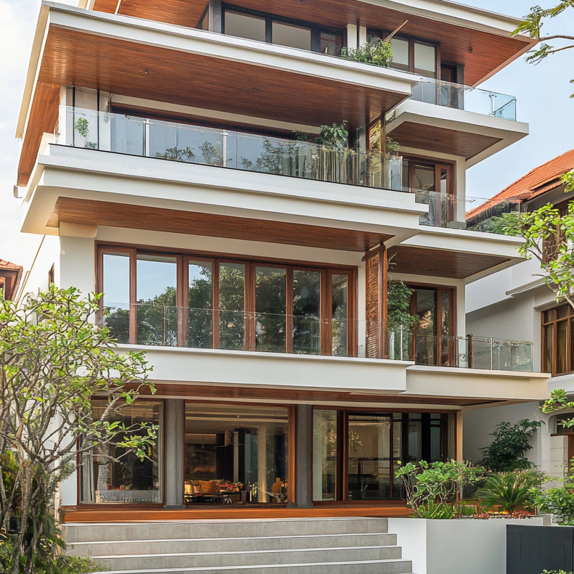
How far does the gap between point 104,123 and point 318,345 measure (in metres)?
6.59

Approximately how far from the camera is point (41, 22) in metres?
15.9

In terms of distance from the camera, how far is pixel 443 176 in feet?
73.1

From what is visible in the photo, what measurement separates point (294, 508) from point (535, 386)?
6.93 meters

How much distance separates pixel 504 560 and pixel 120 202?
9928 mm

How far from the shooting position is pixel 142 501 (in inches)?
697

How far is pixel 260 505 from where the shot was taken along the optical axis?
19.2m

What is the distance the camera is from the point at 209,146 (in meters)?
17.2

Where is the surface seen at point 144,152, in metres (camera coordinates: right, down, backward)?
(-2.88, -2.74, -16.60)

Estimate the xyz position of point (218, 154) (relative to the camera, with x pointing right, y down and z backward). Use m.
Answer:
(-1.43, -2.78, -17.24)

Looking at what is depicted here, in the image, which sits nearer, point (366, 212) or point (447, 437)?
point (366, 212)

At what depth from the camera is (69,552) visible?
14.3 m

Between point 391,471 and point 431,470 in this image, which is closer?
point 431,470

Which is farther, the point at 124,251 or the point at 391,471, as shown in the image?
the point at 391,471

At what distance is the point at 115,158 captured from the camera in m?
16.2

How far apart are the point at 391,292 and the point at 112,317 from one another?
710 centimetres

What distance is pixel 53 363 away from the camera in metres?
10.1

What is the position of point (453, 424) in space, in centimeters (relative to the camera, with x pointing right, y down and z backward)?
(444, 367, -2206)

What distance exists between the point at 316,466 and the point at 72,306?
10904mm

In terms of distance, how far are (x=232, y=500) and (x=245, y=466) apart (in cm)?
81

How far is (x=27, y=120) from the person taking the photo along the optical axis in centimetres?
1959
